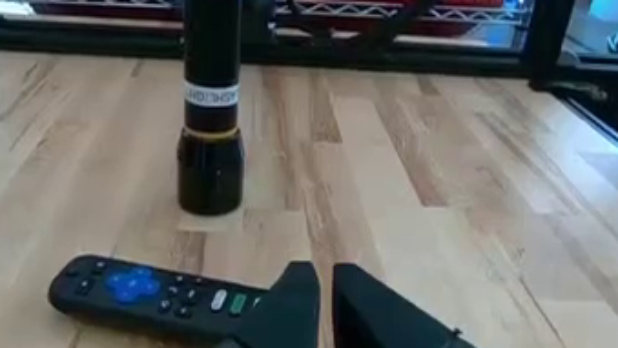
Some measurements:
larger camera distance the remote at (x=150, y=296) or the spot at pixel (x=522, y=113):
the spot at pixel (x=522, y=113)
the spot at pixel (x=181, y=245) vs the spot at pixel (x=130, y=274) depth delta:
66 millimetres
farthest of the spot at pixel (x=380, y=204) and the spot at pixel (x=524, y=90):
the spot at pixel (x=524, y=90)
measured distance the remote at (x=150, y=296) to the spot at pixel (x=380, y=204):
217 millimetres
